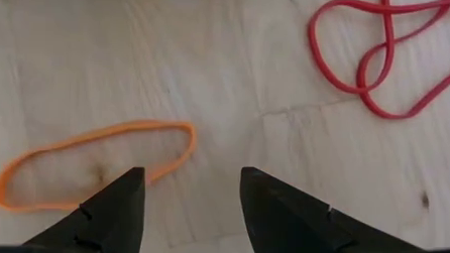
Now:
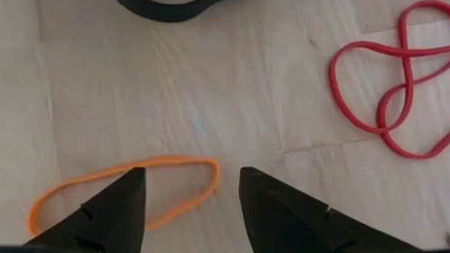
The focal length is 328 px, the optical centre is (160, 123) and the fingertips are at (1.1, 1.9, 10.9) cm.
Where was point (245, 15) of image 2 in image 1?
out of view
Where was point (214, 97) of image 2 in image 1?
[190, 59]
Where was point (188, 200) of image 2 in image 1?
[164, 166]
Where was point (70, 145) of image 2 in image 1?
[39, 112]
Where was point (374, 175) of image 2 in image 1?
[353, 137]
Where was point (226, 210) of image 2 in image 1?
[203, 175]
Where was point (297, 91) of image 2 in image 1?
[275, 51]
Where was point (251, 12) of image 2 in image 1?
out of view
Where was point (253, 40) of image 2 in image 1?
out of view
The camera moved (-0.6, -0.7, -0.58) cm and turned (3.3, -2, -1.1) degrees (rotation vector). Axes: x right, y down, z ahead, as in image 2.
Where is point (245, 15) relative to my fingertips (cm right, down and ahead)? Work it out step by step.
Match in image 1: out of view, so can't triangulate
Estimated depth ≈ 14.5 cm
Right of the camera = (x − centre x) × depth ÷ focal length = (245 − 160) × 14.5 ÷ 328 = 3.8 cm
Down from the camera = (y − centre y) × depth ÷ focal length = (15 − 123) × 14.5 ÷ 328 = -4.8 cm
Offset = (right, down, depth) − fingertips = (3.8, -4.8, 14.5) − (1.1, 1.9, 10.9) = (2.7, -6.7, 3.6) cm
If I closed now, would that point be between the fingertips? no
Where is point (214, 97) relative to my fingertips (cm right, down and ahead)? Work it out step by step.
Match in image 1: (190, 59)
Lens distortion: small
With the camera's turn undone = (190, 59) rotated by (-3.3, 2, 1.1) degrees = (202, 79)
Shift in y = 79 − 97 = -18 px
Pixels from centre = 79 − 123 = -44 px
Depth = (focal length × move down − pixels from centre × move ahead) ÷ shift = (328 × (-0.7) − (-44) × (-0.58)) ÷ (-18) = (-229.6 − 25.52) ÷ (-18) = -255.12 ÷ (-18) = 14.2 cm
Right of the camera = (x − centre x) × depth ÷ focal length = (214 − 160) × 14.2 ÷ 328 = 2.3 cm
Down from the camera = (y − centre y) × depth ÷ focal length = (97 − 123) × 14.2 ÷ 328 = -1.1 cm
Offset = (right, down, depth) − fingertips = (2.3, -1.1, 14.2) − (1.1, 1.9, 10.9) = (1.2, -3.0, 3.3) cm
If I closed now, would that point be between the fingertips? no
